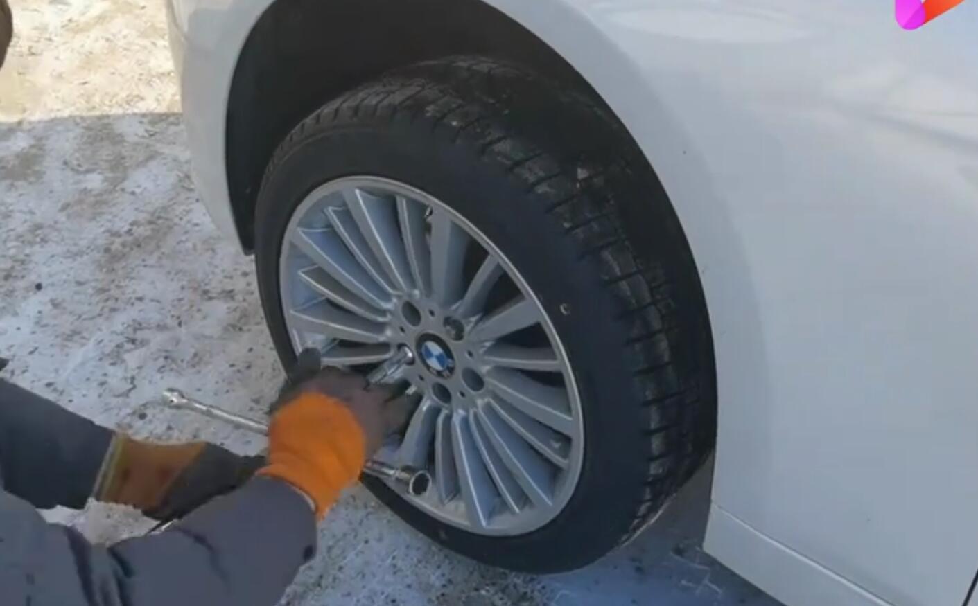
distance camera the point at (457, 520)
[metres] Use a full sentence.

The camera's distance to the point at (457, 520) comes out to 2.19 m.

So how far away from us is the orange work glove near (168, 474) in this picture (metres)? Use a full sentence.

Seen from the camera, the orange work glove near (168, 474) lies at a depth of 2.08 m.

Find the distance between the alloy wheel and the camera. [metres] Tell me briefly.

The scene depth at the alloy wheel is 2.04 m.

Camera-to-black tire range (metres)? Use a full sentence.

In camera coordinates, the black tire has a depth of 1.87 m.

